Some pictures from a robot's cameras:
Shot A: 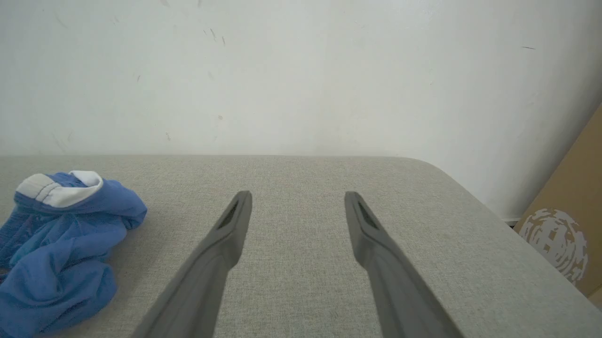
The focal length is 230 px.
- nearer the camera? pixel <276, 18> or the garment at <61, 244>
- the garment at <61, 244>
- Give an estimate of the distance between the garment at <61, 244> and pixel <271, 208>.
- about 195 mm
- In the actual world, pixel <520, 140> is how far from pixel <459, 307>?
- about 680 mm
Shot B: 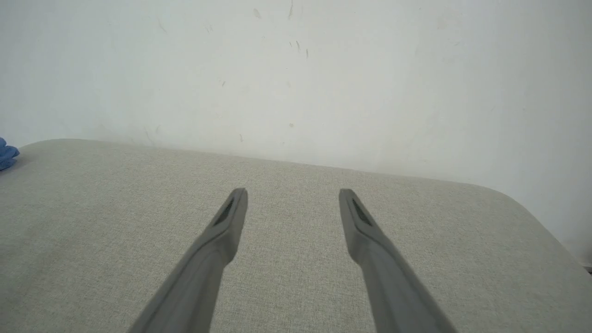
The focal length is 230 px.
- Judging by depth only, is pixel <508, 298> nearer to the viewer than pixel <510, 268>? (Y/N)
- Y
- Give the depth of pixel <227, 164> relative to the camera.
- about 436 mm
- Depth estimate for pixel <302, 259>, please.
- about 248 mm
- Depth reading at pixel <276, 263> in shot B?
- about 241 mm
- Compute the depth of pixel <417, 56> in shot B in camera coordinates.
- about 432 mm
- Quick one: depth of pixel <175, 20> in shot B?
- about 456 mm
